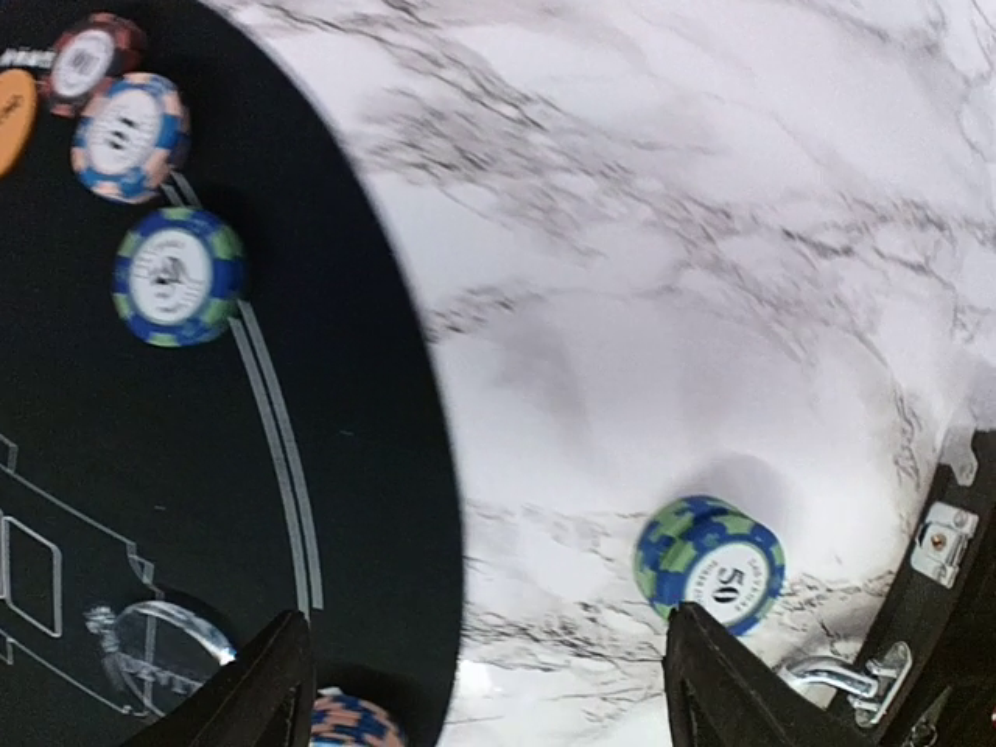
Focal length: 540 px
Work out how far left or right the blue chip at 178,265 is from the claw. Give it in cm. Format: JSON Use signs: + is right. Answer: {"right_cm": -8.7}
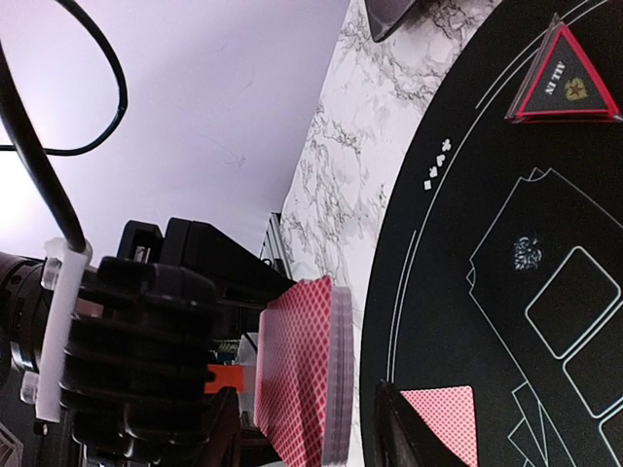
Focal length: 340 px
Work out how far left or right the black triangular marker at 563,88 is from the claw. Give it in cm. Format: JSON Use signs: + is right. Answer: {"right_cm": 12.8}
